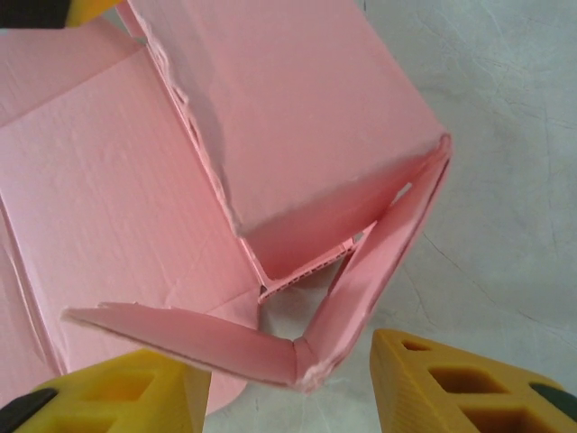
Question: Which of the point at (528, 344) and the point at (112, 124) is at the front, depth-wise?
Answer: The point at (528, 344).

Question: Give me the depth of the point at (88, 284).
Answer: 15.1 centimetres.

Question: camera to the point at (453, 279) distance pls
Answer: 15.1 centimetres.

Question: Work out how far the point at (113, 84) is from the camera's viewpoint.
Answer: 16.9 centimetres.

